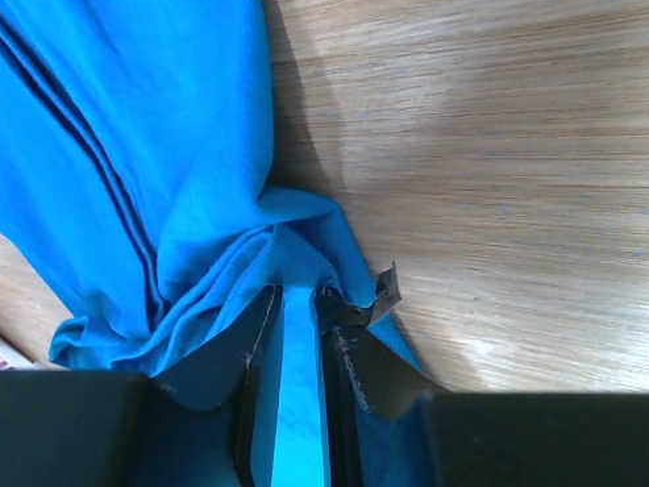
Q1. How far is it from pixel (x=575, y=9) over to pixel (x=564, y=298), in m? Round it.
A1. 0.07 metres

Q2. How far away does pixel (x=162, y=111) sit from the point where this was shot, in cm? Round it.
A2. 16 centimetres

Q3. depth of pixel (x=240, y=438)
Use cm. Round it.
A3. 6 centimetres

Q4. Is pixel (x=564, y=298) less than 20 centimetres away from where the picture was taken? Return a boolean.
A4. true

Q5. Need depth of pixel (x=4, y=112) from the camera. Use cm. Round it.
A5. 21 centimetres

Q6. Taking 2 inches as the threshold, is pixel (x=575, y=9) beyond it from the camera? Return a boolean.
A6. true

